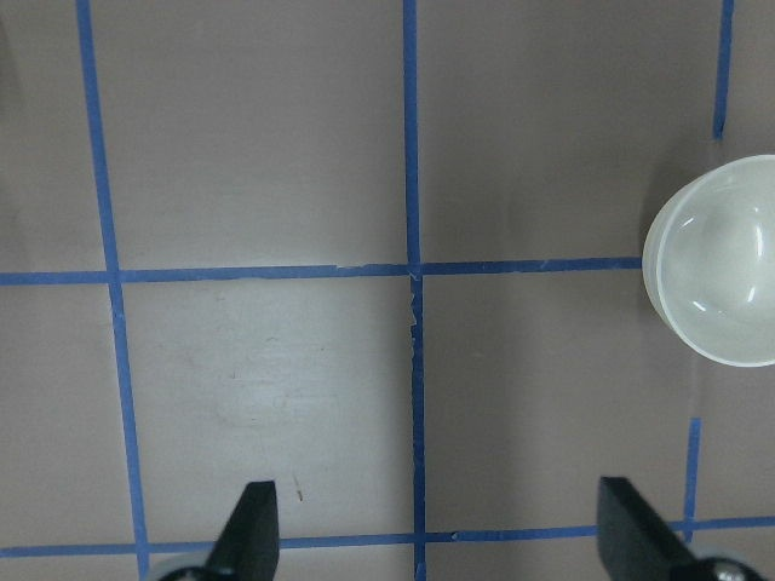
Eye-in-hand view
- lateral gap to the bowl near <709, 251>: 0.247 metres to the right
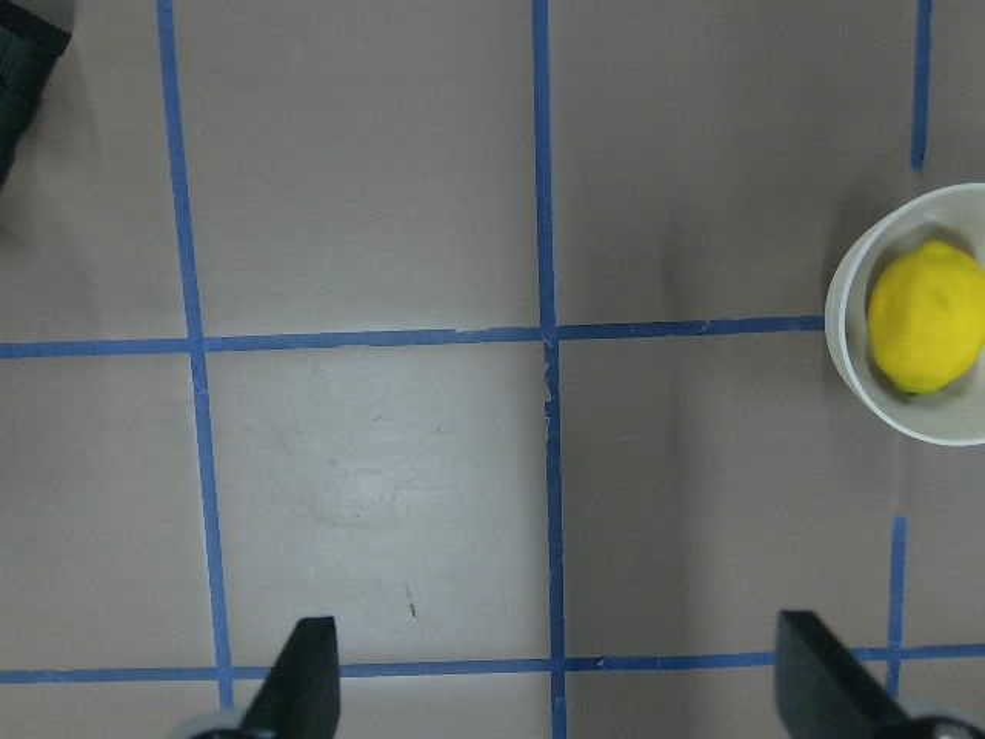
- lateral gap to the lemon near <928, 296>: 0.242 metres to the right
